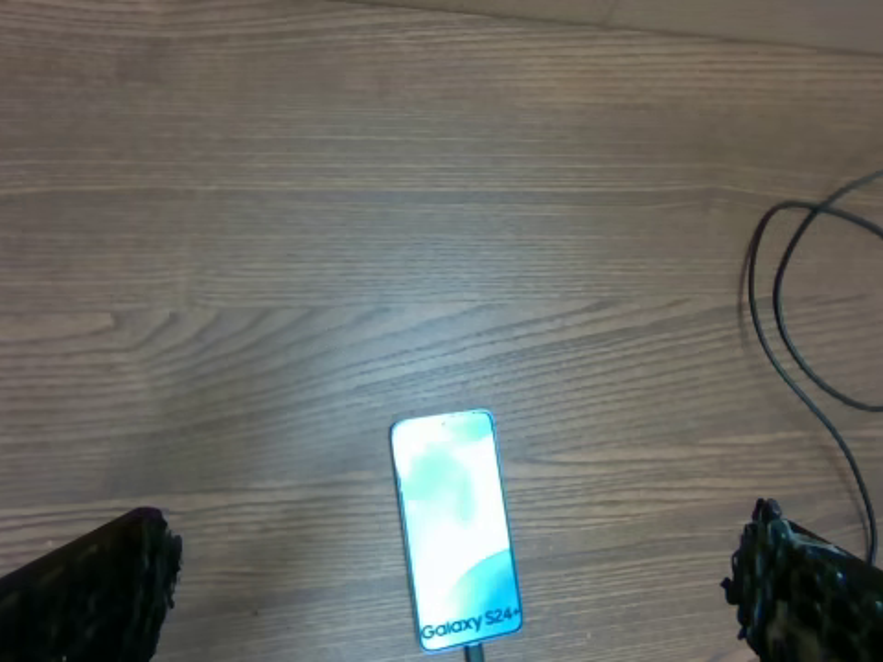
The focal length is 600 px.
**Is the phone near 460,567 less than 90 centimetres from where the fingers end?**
Yep.

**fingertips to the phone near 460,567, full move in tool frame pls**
0.3 centimetres to the left, 25.7 centimetres down, 23.0 centimetres forward.

